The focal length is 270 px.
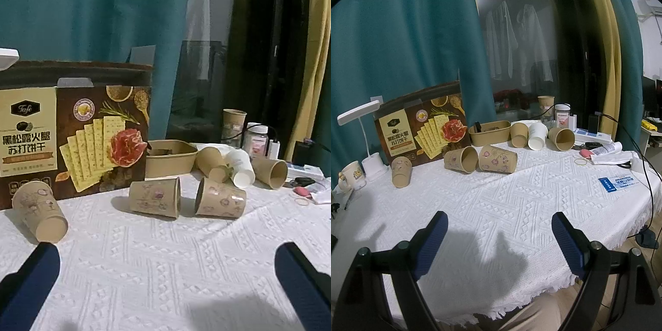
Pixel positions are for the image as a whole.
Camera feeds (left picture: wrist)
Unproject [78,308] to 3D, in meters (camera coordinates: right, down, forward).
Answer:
(-0.100, 0.163, 0.262)

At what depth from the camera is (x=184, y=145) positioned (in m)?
0.731

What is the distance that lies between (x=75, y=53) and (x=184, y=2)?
0.287 meters

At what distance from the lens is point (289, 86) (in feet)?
3.771

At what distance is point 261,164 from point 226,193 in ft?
0.752

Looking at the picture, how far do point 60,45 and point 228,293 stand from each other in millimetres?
557

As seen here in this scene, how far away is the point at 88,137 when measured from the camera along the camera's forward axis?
48.3cm

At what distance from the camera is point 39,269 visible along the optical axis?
0.090m

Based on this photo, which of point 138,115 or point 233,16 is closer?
point 138,115

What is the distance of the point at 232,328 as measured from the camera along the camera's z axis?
254 mm

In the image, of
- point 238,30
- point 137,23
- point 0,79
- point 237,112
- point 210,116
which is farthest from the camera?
point 210,116

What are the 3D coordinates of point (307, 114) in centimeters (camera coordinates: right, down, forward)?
(64.3, -23.3, 107.2)

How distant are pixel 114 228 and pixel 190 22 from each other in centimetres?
144.6

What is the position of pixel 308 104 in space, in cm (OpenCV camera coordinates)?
(64.4, -27.5, 105.5)

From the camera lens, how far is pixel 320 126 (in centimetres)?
110.2

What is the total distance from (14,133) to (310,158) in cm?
124.0

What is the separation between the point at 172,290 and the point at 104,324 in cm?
10.0

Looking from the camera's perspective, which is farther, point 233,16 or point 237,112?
point 233,16

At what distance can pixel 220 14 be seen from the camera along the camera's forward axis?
1.353 meters

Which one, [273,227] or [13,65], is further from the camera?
[273,227]

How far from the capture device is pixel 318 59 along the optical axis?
968 millimetres

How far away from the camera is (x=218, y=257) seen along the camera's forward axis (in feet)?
1.252

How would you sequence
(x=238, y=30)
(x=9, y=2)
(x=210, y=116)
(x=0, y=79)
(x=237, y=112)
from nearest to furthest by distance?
(x=0, y=79) → (x=9, y=2) → (x=237, y=112) → (x=238, y=30) → (x=210, y=116)
